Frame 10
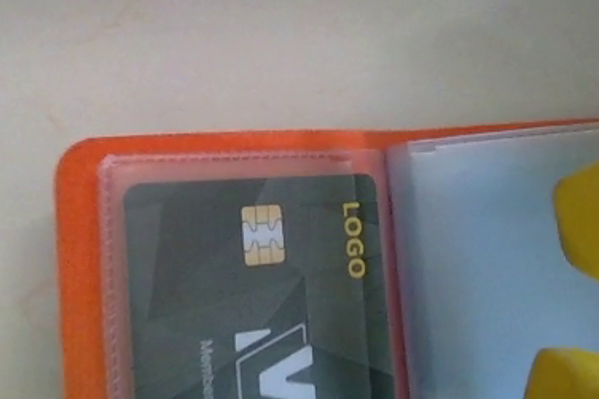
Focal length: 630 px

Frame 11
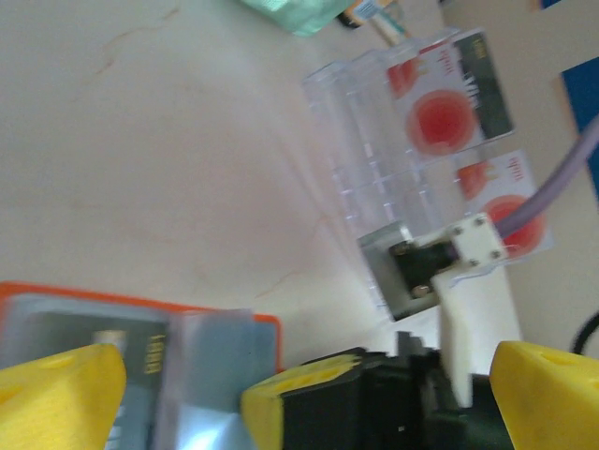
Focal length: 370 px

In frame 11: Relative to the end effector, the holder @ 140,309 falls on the left.
